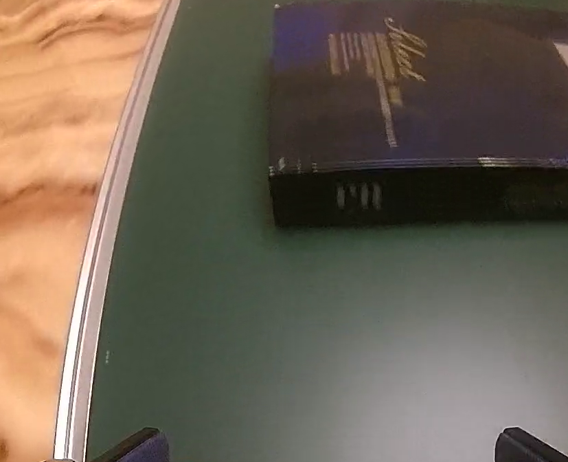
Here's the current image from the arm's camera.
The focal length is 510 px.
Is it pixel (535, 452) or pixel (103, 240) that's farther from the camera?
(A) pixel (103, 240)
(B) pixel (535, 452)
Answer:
A
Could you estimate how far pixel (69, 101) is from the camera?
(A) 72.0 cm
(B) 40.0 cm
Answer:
B
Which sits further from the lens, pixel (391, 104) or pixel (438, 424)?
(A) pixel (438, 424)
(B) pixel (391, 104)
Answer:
B
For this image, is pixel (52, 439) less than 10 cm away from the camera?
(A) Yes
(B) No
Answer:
B
